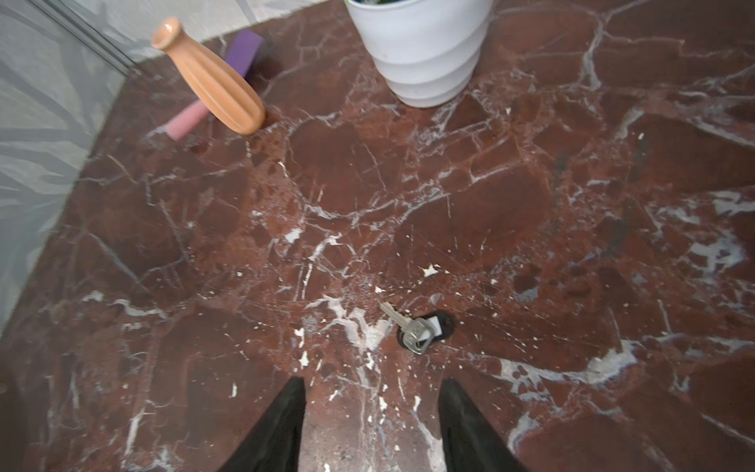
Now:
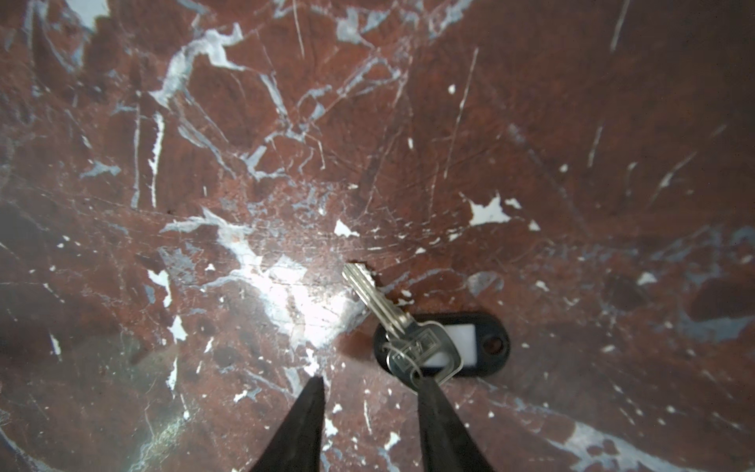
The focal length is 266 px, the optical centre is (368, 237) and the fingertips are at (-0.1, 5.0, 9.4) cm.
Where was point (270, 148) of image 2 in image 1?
[350, 266]
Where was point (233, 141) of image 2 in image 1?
[337, 267]
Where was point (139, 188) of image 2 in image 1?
[298, 292]
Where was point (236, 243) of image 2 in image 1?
[336, 306]
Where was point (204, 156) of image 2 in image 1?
[325, 274]
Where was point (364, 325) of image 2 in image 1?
[392, 332]
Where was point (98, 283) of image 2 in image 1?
[269, 343]
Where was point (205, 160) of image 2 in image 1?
[326, 276]
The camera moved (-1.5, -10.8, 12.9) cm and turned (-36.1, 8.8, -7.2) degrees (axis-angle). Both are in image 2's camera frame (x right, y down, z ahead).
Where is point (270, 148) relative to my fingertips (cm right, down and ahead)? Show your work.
In image 1: (350, 266)
Lens distortion: small, but non-square pixels can throw off triangulation
Estimated depth ≈ 9.6 cm
Right of the camera ≈ -3.5 cm
Down from the camera ≈ -3.0 cm
Offset = (right, down, depth) − fingertips = (-3.5, -3.0, 9.6) − (-0.1, 5.0, 9.4) = (-3.4, -8.0, 0.2) cm
Between the fingers? no
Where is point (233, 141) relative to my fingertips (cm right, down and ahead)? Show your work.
In image 1: (337, 267)
Lens distortion: small, but non-square pixels can throw off triangulation
Estimated depth ≈ 9.8 cm
Right of the camera ≈ -4.9 cm
Down from the camera ≈ -3.3 cm
Offset = (right, down, depth) − fingertips = (-4.9, -3.3, 9.8) − (-0.1, 5.0, 9.4) = (-4.8, -8.3, 0.4) cm
Between the fingers? no
